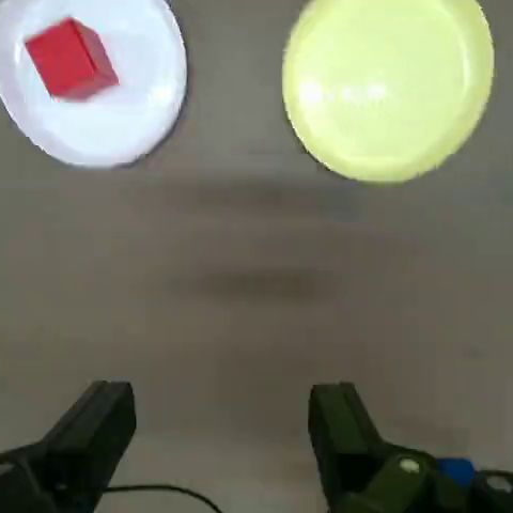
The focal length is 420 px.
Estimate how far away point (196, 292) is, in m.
0.45
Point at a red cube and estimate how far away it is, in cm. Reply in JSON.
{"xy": [68, 53], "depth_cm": 34.7}
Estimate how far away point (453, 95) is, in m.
0.38
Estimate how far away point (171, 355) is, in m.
0.48
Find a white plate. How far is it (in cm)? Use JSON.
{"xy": [106, 130], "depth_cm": 40.5}
